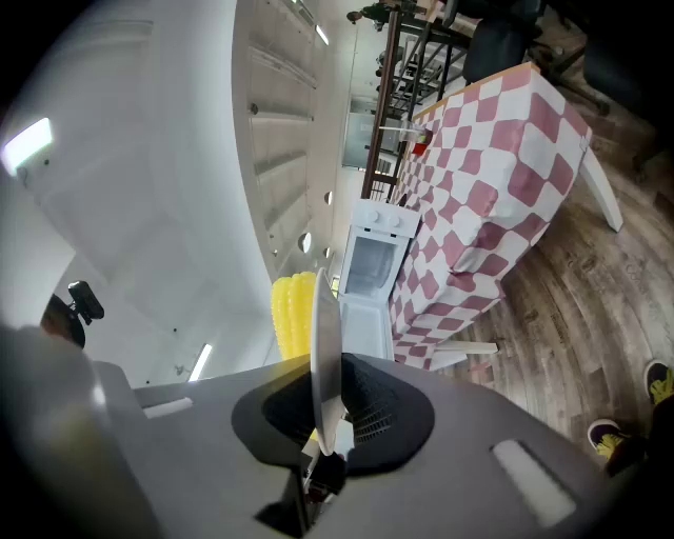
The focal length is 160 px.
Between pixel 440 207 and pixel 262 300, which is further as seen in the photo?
pixel 262 300

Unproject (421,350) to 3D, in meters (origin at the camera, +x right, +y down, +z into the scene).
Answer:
(0.403, 0.360, 0.661)

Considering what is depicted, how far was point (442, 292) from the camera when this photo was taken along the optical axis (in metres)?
0.374

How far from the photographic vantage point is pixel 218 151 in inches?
41.35

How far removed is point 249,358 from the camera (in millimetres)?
2821

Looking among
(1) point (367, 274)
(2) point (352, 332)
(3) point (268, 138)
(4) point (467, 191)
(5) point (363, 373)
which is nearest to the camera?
(5) point (363, 373)

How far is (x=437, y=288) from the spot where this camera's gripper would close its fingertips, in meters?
0.386

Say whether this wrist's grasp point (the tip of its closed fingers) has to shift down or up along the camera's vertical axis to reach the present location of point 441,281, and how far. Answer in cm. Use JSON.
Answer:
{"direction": "up", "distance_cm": 3.4}

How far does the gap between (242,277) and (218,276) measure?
54.0cm

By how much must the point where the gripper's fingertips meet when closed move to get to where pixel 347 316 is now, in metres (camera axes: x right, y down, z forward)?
(0.050, 0.125, 0.550)

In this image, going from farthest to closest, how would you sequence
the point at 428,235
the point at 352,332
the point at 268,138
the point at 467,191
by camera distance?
1. the point at 268,138
2. the point at 352,332
3. the point at 428,235
4. the point at 467,191

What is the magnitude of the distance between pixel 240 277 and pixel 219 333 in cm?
139.0

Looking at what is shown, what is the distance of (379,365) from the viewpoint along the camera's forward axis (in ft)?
0.263

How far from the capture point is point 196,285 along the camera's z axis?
2139mm

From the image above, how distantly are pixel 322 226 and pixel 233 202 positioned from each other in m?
4.716

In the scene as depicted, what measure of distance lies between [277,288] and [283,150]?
4548 millimetres

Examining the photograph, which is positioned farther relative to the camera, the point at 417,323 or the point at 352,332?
the point at 352,332

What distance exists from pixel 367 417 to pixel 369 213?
553 mm

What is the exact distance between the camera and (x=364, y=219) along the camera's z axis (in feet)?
1.804

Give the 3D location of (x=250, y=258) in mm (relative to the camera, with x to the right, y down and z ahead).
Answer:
(-1219, -223, 2068)

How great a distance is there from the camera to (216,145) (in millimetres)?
1010

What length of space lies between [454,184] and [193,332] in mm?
3439

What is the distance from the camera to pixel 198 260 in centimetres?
218.5

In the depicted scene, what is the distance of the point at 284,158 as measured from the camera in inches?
134.46

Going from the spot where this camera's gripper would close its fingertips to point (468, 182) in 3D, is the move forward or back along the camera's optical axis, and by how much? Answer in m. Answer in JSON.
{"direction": "forward", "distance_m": 0.163}

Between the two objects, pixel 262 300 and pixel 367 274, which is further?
pixel 262 300

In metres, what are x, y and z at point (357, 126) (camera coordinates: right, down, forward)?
(0.610, -4.355, 3.673)
